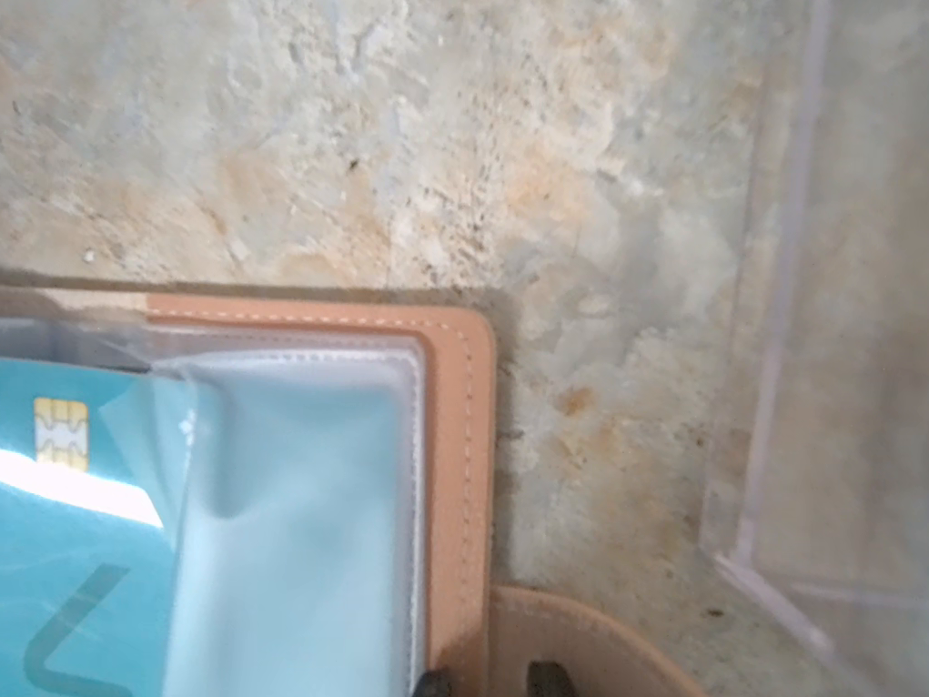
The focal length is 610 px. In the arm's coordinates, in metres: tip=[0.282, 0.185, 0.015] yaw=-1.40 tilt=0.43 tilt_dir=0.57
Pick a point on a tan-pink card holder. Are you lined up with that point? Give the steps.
Tan-pink card holder: at (459, 428)
Where the gripper would land: (499, 686)
Error right in the image ≈ -0.007 m
Error up in the image ≈ 0.039 m
Image right, in the arm's axes = (cos(yaw), sin(yaw)) = (cos(-1.40), sin(-1.40)) = (0.170, -0.985)
Image up, in the arm's axes = (-sin(yaw), cos(yaw)) = (0.985, 0.170)
Move = error right × image right + error up × image up = -0.007 × (0.170, -0.985) + 0.039 × (0.985, 0.170) = (0.037, 0.014) m
New position = tip + move = (0.282, 0.185) + (0.037, 0.014) = (0.319, 0.199) m
Length of the move = √(0.037² + 0.014²) = 0.040 m
Lined up (within 0.02 m)? 0.040 ≥ 0.02, so no
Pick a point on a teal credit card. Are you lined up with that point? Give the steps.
Teal credit card: at (43, 596)
Where the gripper would land: (499, 686)
Error right in the image ≈ -0.077 m
Error up in the image ≈ 0.010 m
Image right, in the arm's axes = (cos(yaw), sin(yaw)) = (cos(-1.40), sin(-1.40)) = (0.170, -0.985)
Image up, in the arm's axes = (-sin(yaw), cos(yaw)) = (0.985, 0.170)
Move = error right × image right + error up × image up = -0.077 × (0.170, -0.985) + 0.010 × (0.985, 0.170) = (-0.003, 0.078) m
New position = tip + move = (0.282, 0.185) + (-0.003, 0.078) = (0.279, 0.263) m
Length of the move = √((-0.003)² + 0.078²) = 0.078 m
Lined up (within 0.02 m)? 0.078 ≥ 0.02, so no
